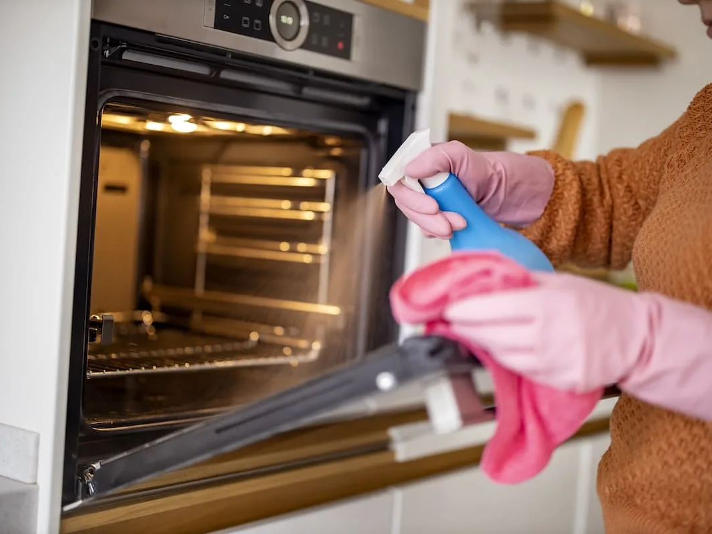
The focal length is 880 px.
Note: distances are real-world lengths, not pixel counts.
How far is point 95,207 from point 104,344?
17 cm

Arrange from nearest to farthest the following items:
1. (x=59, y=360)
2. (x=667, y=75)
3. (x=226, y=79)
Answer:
(x=59, y=360) → (x=226, y=79) → (x=667, y=75)

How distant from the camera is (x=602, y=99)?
7.76 ft

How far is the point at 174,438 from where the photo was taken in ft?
2.63

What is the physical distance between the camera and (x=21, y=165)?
3.09 ft

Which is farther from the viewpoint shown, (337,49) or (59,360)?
(337,49)

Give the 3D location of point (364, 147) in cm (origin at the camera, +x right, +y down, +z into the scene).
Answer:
(1, -18, 131)

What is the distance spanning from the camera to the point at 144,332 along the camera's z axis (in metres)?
1.49

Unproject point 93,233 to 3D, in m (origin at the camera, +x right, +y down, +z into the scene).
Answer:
(-0.28, -0.03, 0.93)

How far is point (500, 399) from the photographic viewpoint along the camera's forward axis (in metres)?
0.67

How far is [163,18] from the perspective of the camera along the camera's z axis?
3.20 ft

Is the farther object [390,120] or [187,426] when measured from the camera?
[390,120]

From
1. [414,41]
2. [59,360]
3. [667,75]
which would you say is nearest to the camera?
[59,360]

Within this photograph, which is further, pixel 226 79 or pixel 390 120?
pixel 390 120

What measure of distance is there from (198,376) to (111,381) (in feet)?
0.48

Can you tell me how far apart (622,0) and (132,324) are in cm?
156

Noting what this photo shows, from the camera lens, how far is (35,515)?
91cm

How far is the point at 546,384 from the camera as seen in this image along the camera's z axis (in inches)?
25.7

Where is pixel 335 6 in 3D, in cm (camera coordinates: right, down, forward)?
(-3, -35, 117)

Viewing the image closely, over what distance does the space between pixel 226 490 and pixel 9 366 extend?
294 mm

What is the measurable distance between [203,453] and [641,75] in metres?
1.86

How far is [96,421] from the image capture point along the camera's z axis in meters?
1.01

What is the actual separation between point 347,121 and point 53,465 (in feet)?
2.02
